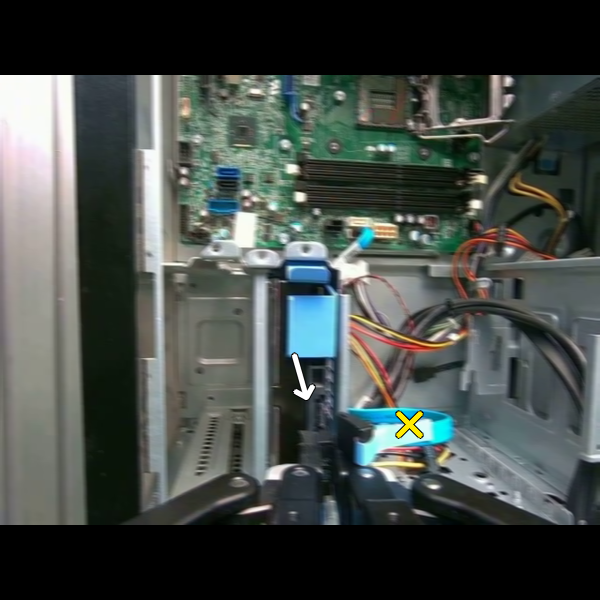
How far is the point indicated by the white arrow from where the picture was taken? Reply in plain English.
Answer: The z-distance from the camera to the point indicated by the white arrow is 161 mm.
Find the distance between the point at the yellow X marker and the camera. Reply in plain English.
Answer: From the lens, the point at the yellow X marker is about 149 mm away.
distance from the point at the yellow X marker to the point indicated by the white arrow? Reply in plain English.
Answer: Straight-line distance, the point at the yellow X marker to the point indicated by the white arrow: 44 mm.
